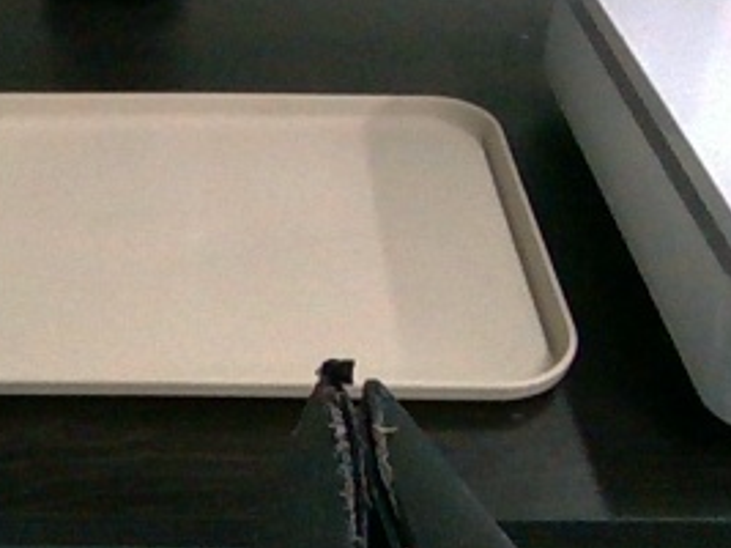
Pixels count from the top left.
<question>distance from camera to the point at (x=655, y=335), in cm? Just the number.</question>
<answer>45.7</answer>
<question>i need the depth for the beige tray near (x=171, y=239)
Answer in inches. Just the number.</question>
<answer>19.5</answer>
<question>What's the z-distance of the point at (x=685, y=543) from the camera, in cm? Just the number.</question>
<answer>39.0</answer>
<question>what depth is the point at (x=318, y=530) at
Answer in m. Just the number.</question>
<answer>0.081</answer>
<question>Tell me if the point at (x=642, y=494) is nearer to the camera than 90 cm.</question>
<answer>yes</answer>
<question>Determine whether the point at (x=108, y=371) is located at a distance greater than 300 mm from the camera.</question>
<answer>yes</answer>
